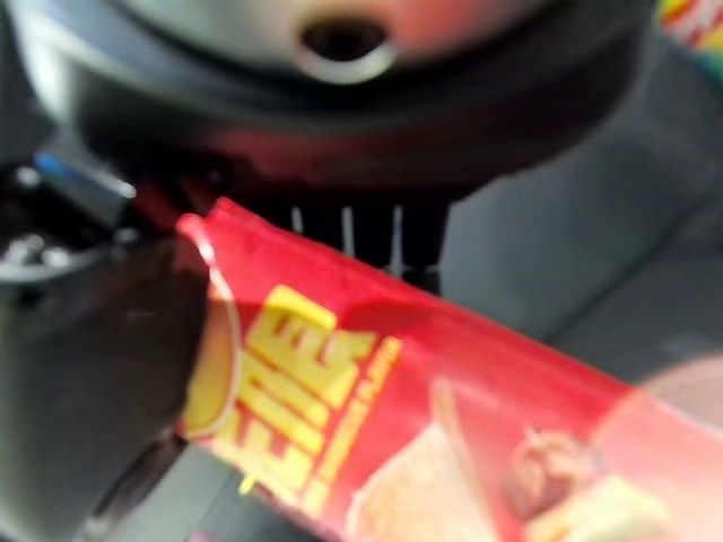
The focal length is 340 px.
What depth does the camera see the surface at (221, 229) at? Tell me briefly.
From the viewpoint of this photo, the surface at (221, 229) is 3.3 in away.
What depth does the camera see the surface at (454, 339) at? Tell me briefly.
From the viewpoint of this photo, the surface at (454, 339) is 3.0 in away.
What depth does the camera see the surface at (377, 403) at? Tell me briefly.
From the viewpoint of this photo, the surface at (377, 403) is 3.0 in away.
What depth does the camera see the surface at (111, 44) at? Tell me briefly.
From the viewpoint of this photo, the surface at (111, 44) is 1.7 in away.
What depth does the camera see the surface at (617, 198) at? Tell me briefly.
From the viewpoint of this photo, the surface at (617, 198) is 12.1 in away.
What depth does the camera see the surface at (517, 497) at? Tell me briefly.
From the viewpoint of this photo, the surface at (517, 497) is 2.7 in away.
